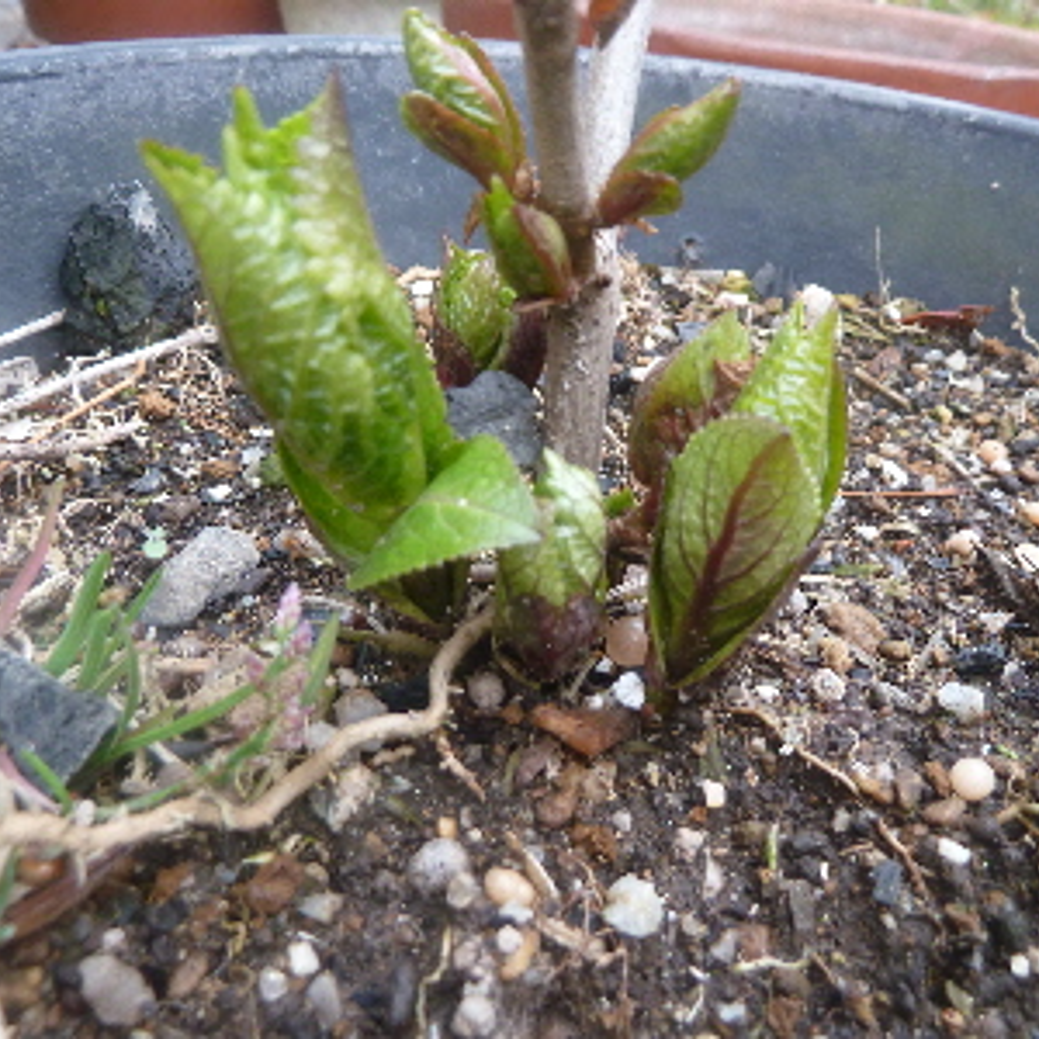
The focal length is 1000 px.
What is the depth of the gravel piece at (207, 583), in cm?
20.8
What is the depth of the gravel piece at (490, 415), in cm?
25.4
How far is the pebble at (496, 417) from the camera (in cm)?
25.4
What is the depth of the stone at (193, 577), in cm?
20.8
